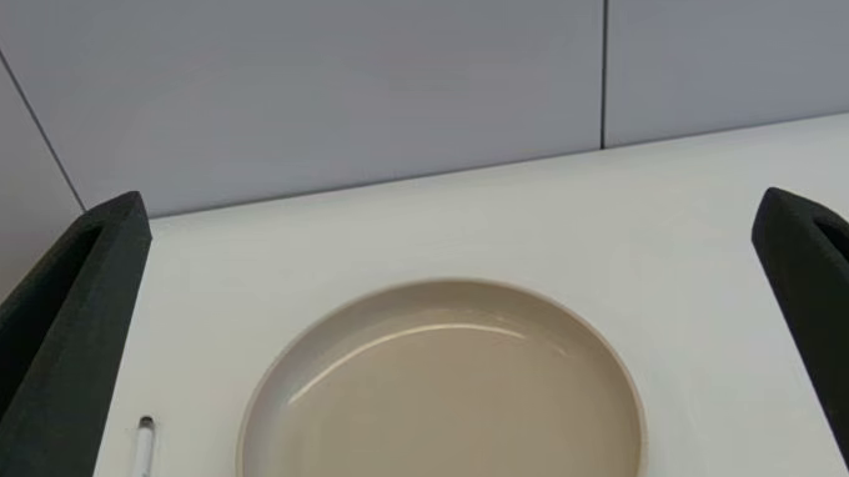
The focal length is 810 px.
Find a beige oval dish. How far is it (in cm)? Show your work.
Location: (442, 455)
Edge pixels: (237, 457), (643, 457)
Apparent size = 643 - 237 = 406 px
Physical size ≈ 20.9 cm
Depth = focal length × physical size / apparent size = 810 × 20.9 / 406 = 41.7 cm
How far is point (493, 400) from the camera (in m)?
0.46
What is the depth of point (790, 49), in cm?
56.9
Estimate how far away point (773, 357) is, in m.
0.46
